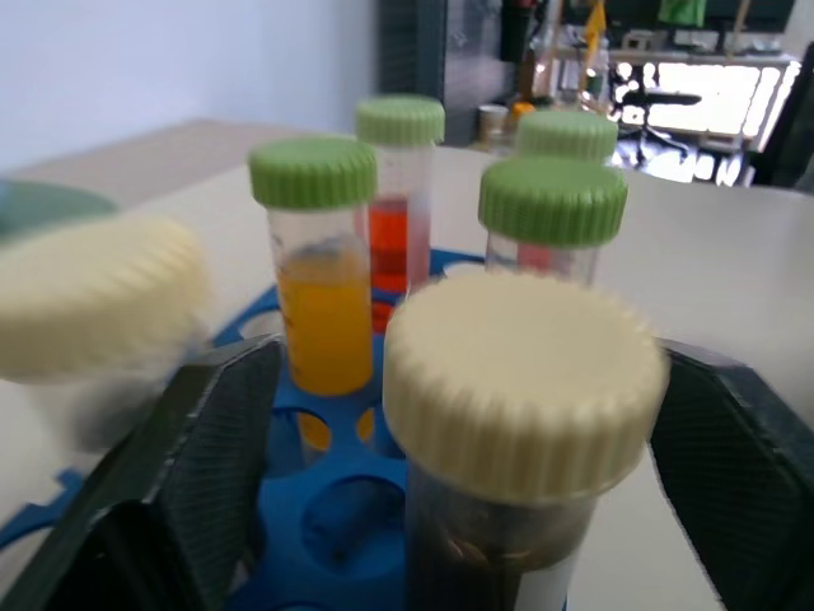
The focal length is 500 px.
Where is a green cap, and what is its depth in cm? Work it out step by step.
Location: (538, 200)
Endpoints: (481, 192), (622, 210)
Size in pixels = √((622 − 481)² + (210 − 192)²) = 142 px
True size ≈ 3.4 cm
Depth = focal length × true size / size in pixels = 500 × 3.4 / 142 = 12.0 cm
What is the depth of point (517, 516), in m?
0.069
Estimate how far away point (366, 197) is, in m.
0.143
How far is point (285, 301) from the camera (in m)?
0.155
